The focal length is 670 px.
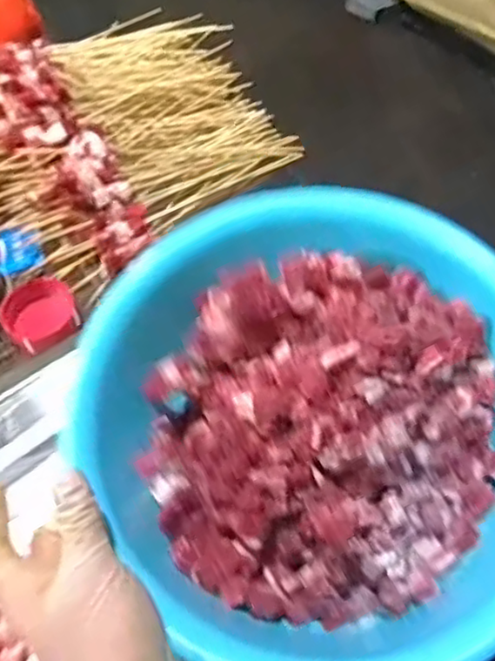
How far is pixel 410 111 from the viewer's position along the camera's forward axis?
1.71 m

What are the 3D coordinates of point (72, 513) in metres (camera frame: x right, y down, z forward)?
(-0.083, 0.087, 0.340)

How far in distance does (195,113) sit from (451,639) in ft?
1.90

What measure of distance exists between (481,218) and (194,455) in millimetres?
1505

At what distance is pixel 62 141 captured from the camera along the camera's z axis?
0.66 metres

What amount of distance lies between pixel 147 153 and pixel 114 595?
48.7 centimetres

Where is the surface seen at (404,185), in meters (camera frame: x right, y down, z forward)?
(0.436, -0.402, 1.804)

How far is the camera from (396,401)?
0.43m

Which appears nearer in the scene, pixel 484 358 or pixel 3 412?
pixel 484 358

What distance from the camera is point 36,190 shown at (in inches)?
25.53

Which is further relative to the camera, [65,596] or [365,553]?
[365,553]

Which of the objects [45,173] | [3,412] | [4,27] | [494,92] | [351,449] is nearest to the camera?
[351,449]

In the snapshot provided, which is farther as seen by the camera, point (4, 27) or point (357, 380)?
point (4, 27)

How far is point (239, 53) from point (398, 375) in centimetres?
233.4

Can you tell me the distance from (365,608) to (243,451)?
0.12 meters

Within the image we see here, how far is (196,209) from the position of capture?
2.307ft

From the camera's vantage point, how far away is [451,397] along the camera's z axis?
443 mm

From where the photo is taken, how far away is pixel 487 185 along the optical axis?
169.5cm

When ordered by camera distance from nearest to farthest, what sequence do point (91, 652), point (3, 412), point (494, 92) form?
point (91, 652)
point (3, 412)
point (494, 92)

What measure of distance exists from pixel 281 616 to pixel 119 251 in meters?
0.36

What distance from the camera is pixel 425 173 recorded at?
1758mm

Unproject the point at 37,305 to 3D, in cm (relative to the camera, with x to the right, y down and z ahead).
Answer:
(-19.5, -2.5, 64.6)

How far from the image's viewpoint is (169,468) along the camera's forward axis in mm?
467
